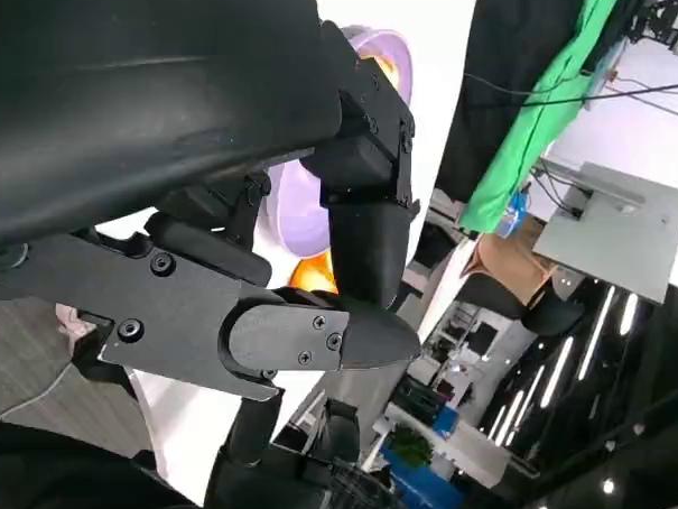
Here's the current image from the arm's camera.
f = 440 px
Q1. Of the point at column 659, row 59 and the point at column 399, row 400, which is a longer way from the camera?
A. the point at column 659, row 59
B. the point at column 399, row 400
A1. B

Q2. Compute the depth of the point at column 628, row 278 in camera coordinates.
A. 48 cm
B. 120 cm
C. 76 cm
D. 189 cm
A2. B

Q3. How far away does the point at column 213, row 443 sit from the point where this was shot?
A. 49 cm
B. 81 cm
C. 30 cm
D. 19 cm
A3. A

Q4. What's the distance from my viewpoint to the point at column 55, row 379?
A. 216 cm
B. 121 cm
C. 68 cm
D. 385 cm
A4. B

Q5. Depth order question: does the point at column 542, row 484 come after the point at column 595, row 477 going away from the camera?
A. No
B. Yes
A5. B

